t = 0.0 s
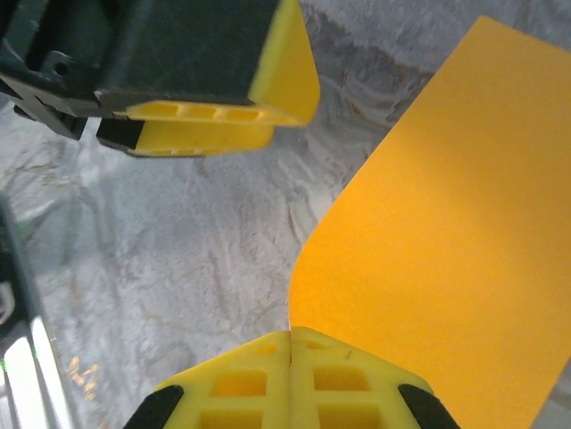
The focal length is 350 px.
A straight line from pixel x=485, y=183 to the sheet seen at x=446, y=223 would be 25mm long.
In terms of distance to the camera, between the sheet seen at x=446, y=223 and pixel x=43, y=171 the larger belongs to pixel x=43, y=171.
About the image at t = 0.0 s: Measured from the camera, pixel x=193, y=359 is 198mm away.
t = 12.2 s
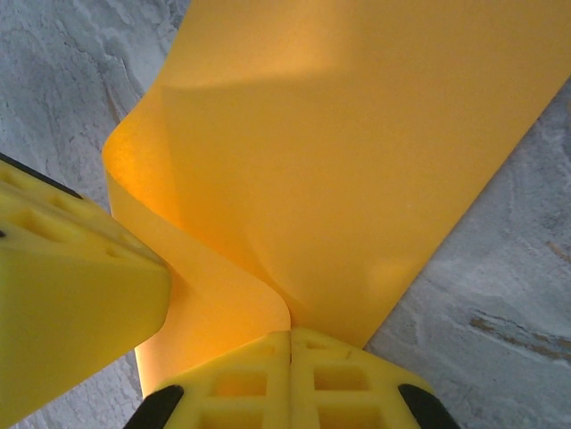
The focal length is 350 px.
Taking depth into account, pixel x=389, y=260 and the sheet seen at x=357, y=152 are 27mm apart.
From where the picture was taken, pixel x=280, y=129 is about 94mm away.
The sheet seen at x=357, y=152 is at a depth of 86mm.
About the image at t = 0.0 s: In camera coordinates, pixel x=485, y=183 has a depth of 152mm.
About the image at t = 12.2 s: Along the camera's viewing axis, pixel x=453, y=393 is 80mm out.
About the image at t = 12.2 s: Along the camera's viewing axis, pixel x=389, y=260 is 84mm out.
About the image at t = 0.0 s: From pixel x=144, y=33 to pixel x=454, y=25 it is 199mm.
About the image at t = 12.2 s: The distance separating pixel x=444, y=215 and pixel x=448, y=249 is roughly 8mm.
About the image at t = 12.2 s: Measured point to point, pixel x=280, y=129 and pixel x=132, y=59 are 63mm apart.
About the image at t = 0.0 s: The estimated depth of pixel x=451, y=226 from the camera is 151mm.
